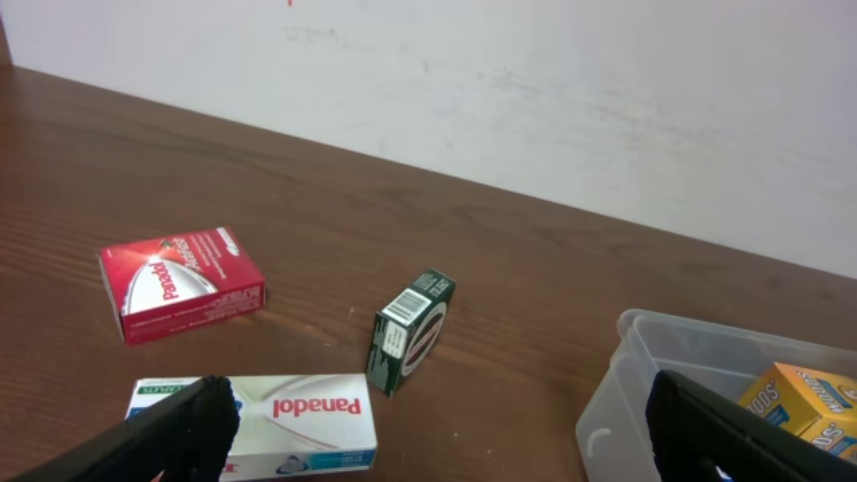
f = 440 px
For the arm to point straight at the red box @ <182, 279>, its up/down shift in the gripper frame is 8 centimetres down.
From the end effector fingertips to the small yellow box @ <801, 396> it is 28 centimetres.
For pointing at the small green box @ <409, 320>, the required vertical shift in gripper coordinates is down.
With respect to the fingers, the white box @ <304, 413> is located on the left.
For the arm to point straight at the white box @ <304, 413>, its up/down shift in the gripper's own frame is 11 centimetres down.
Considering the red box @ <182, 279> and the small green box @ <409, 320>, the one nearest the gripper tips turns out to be the small green box.
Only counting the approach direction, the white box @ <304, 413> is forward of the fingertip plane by 10 centimetres.
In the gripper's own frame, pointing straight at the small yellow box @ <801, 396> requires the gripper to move down.
